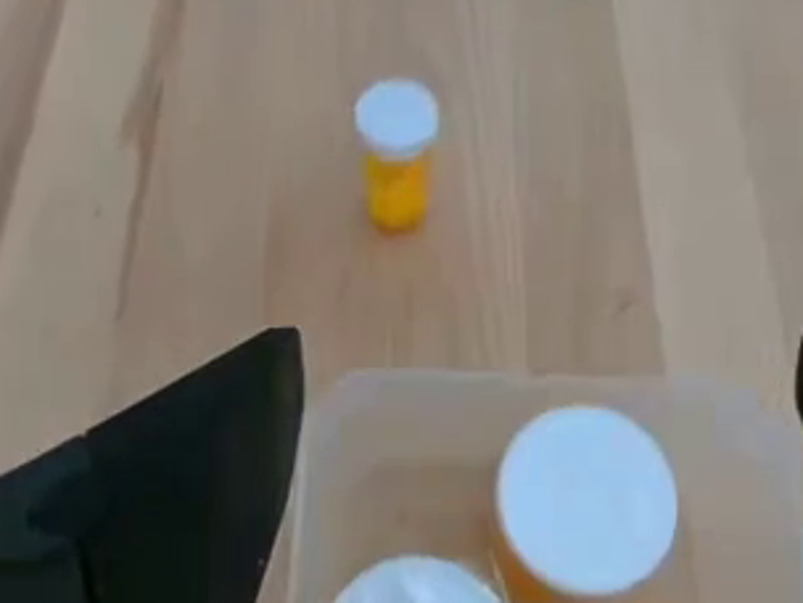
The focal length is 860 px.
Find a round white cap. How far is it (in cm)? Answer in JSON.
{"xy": [587, 498], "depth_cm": 20.5}
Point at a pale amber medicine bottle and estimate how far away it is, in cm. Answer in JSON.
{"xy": [394, 104], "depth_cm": 26.6}
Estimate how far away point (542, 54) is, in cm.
35.9
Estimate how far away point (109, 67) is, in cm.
33.9
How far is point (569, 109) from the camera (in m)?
0.34
